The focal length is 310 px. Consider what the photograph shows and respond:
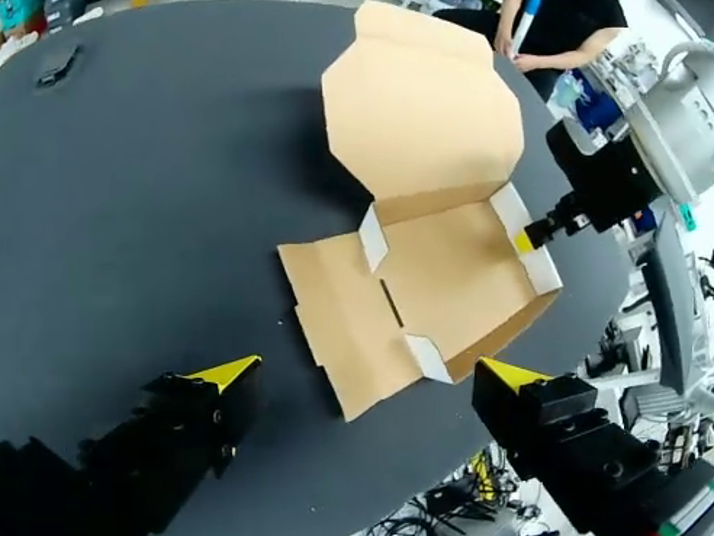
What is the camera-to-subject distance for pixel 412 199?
0.26 m

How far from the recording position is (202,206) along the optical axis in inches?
8.72

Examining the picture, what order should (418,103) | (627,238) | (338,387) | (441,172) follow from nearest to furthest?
1. (338,387)
2. (418,103)
3. (441,172)
4. (627,238)

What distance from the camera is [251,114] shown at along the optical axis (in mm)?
265

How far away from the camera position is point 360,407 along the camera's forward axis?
215 millimetres

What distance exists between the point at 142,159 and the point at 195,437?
0.25 metres

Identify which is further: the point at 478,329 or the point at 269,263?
the point at 478,329

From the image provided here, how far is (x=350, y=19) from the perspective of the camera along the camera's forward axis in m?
0.39

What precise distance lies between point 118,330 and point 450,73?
0.36 m

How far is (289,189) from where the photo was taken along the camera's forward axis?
0.837 ft

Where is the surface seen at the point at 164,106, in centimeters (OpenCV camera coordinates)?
(-19.6, -15.7, 23.2)

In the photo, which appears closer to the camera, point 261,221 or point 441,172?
point 261,221

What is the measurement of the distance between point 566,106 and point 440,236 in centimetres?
418.3

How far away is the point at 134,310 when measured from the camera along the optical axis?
7.00 inches

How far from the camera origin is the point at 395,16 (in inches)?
7.75

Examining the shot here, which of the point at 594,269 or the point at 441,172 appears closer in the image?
the point at 441,172

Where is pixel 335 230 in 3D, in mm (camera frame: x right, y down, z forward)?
(-18, -32, 259)

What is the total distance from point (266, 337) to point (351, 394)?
75 mm

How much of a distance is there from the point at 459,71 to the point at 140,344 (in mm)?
362

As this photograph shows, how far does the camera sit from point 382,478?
0.670ft

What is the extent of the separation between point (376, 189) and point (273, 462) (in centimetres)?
22.3

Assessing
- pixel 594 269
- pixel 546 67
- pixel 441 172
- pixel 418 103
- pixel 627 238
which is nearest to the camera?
pixel 418 103

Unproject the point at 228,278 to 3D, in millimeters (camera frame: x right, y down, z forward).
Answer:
(-95, 8, 213)
